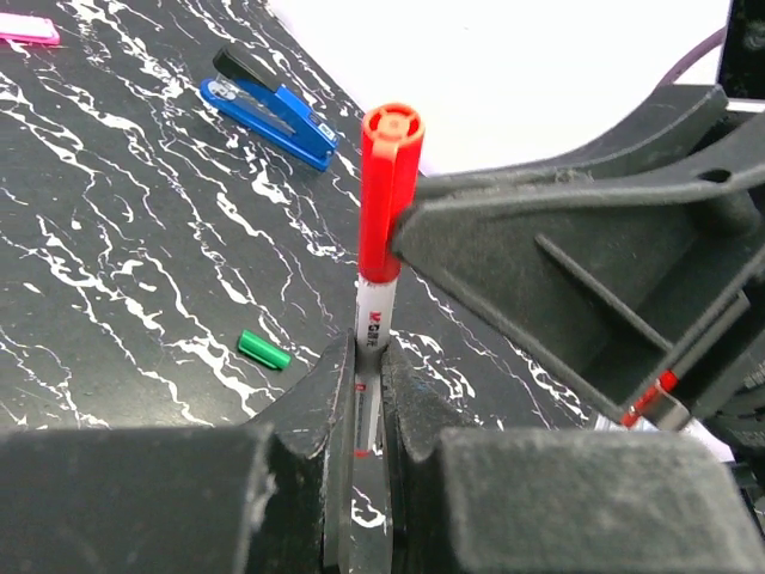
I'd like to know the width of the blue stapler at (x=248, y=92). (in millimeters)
54
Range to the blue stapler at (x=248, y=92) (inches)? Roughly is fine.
19
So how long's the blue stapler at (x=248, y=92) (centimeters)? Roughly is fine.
14
